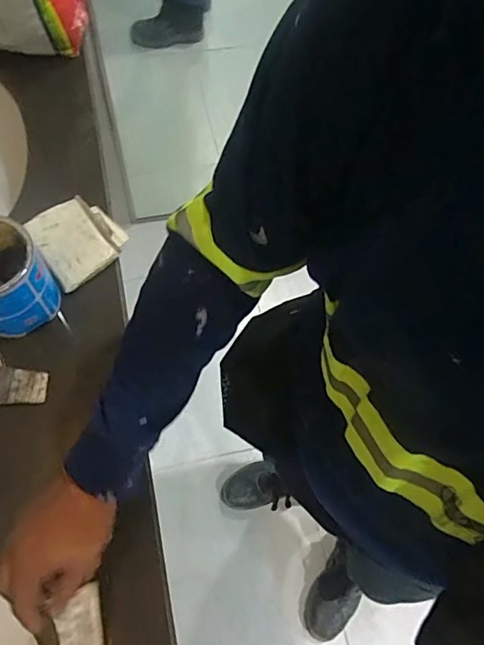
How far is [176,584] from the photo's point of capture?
1275 mm

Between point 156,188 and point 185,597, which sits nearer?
point 185,597

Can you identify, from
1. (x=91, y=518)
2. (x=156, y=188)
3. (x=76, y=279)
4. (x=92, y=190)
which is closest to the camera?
(x=91, y=518)

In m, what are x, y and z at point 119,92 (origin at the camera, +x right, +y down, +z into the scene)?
(-0.551, -1.024, 2.094)

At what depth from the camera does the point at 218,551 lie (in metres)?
1.329

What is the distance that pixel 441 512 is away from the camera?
313mm

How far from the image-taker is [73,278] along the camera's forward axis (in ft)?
2.157

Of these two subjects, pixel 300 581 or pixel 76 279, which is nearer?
pixel 76 279

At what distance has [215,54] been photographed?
7.270ft

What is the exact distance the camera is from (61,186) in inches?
42.08

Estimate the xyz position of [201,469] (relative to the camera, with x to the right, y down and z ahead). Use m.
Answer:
(-0.119, 0.415, 1.374)

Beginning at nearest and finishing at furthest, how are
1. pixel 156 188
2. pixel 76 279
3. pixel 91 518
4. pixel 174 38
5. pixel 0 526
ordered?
1. pixel 91 518
2. pixel 0 526
3. pixel 76 279
4. pixel 156 188
5. pixel 174 38

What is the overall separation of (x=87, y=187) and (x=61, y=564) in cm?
91.8

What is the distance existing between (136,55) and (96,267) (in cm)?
178.2

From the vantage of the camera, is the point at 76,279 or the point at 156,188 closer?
the point at 76,279

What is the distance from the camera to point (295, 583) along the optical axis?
4.339 ft

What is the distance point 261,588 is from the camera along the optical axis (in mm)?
1310

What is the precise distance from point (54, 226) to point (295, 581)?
1.130 meters

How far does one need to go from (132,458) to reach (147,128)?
2150 mm

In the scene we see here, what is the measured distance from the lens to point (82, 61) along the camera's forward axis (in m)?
0.860

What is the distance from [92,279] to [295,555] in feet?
3.441

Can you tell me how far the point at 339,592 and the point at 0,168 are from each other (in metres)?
1.236

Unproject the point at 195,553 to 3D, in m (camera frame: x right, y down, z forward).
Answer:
(-0.130, 0.624, 1.313)
